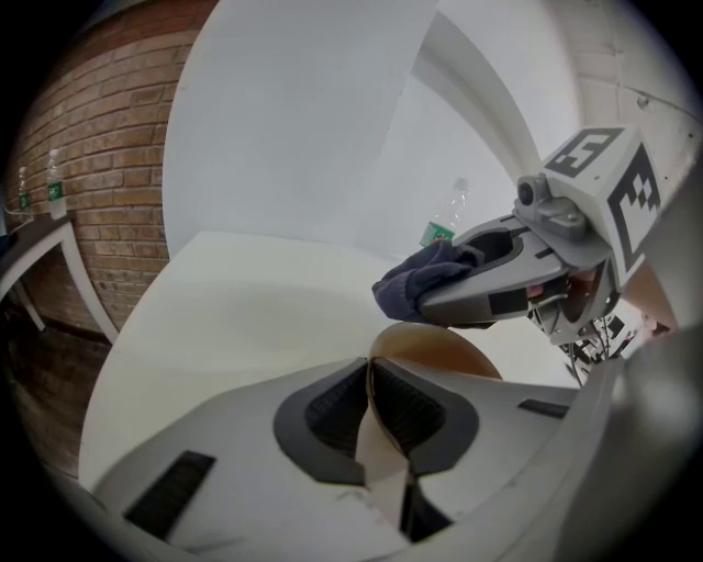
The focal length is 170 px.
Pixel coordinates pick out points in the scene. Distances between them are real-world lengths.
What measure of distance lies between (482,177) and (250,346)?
34.78 inches

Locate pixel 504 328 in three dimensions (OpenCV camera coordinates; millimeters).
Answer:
(367, 132, 329)

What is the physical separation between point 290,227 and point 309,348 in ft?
0.85

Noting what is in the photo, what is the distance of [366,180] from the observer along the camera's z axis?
1.056 ft

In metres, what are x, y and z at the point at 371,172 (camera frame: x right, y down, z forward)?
(0.026, -0.220, 0.315)

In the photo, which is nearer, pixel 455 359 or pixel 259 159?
pixel 455 359

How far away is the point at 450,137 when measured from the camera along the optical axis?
0.38 metres

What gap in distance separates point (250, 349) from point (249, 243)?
22.1 centimetres

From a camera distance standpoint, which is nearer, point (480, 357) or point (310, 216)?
point (480, 357)

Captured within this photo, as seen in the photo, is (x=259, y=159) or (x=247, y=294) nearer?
(x=247, y=294)

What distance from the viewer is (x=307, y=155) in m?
0.25

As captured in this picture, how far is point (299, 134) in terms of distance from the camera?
0.23 meters

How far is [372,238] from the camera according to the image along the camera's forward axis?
0.44m

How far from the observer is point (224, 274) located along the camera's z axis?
0.607 feet

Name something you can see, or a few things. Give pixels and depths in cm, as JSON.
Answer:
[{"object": "bowl", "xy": [441, 352], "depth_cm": 12.9}]

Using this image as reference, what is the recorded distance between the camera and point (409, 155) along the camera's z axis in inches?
14.35

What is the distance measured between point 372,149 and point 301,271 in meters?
0.28

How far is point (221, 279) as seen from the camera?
0.18 metres
